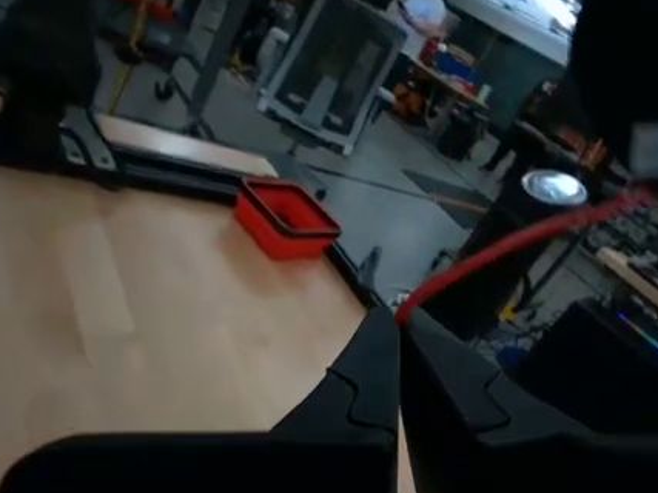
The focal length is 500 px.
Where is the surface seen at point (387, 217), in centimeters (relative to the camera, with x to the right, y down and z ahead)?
(40.3, -19.5, 340.3)

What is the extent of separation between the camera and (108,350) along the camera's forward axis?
0.394 m

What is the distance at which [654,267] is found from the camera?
8.020 ft

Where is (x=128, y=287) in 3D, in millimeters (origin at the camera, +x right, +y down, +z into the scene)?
(-181, 37, 460)

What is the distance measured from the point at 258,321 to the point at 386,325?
436 mm

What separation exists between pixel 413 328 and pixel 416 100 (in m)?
5.683

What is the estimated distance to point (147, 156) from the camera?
0.629m

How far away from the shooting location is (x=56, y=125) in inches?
20.52

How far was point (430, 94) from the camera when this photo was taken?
5393 millimetres

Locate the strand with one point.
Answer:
(515, 247)

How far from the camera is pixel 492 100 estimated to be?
204.77 inches

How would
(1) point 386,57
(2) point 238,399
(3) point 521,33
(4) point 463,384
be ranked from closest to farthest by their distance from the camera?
(4) point 463,384, (2) point 238,399, (1) point 386,57, (3) point 521,33

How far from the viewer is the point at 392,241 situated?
3.130 m

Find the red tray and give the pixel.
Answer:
(287,216)

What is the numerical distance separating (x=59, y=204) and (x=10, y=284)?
13.0cm

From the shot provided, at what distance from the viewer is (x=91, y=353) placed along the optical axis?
1.262ft

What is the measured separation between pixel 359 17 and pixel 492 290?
1840mm

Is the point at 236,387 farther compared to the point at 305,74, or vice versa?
the point at 305,74

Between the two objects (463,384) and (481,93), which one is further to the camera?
(481,93)
